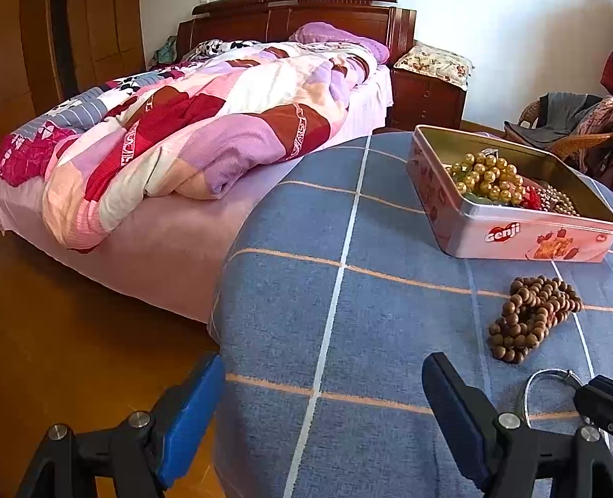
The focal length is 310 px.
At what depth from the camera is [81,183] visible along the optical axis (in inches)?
24.01

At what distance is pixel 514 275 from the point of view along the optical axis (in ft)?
0.649

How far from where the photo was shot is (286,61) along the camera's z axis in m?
0.880

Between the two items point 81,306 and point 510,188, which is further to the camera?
point 81,306

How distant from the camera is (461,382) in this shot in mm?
83

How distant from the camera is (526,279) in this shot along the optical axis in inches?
7.10

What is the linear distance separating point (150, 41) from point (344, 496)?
379.9 cm

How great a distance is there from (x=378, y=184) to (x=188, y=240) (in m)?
0.417

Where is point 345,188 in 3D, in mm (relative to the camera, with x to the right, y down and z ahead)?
(34, -53, 267)

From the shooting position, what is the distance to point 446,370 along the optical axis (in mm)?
91

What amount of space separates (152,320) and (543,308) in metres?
0.996

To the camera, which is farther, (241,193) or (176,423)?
(241,193)

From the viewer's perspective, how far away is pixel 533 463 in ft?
0.146

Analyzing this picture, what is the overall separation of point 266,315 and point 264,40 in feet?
8.470

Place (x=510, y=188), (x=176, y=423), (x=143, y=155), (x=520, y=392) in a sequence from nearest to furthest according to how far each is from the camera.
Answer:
(x=176, y=423) < (x=520, y=392) < (x=510, y=188) < (x=143, y=155)

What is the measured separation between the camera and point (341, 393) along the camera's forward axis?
0.429 feet

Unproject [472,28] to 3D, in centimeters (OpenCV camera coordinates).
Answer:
(120.3, -170.2, 165.3)

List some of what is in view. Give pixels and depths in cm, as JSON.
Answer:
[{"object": "patchwork quilt", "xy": [198, 137], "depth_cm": 52.3}, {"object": "wooden floor", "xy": [66, 355], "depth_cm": 78.2}]
